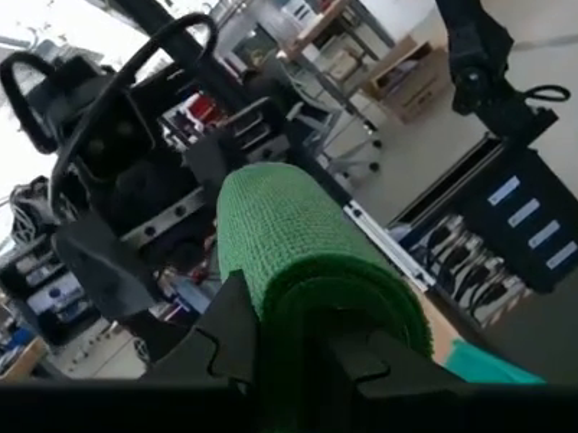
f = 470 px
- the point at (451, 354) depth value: 0.480 metres
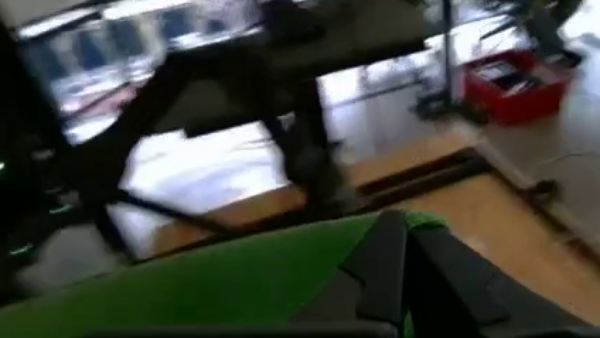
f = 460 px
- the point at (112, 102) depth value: 3.463 metres
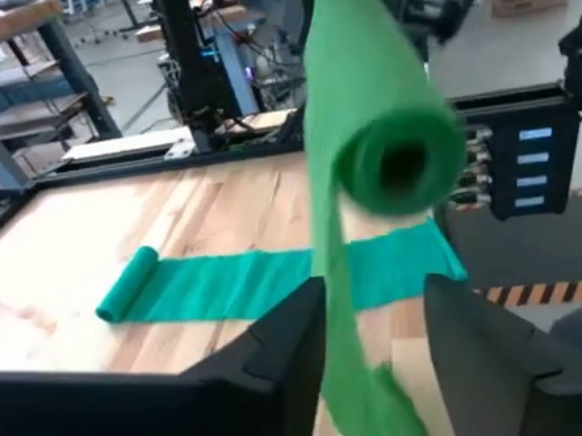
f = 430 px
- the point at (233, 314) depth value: 0.471 metres
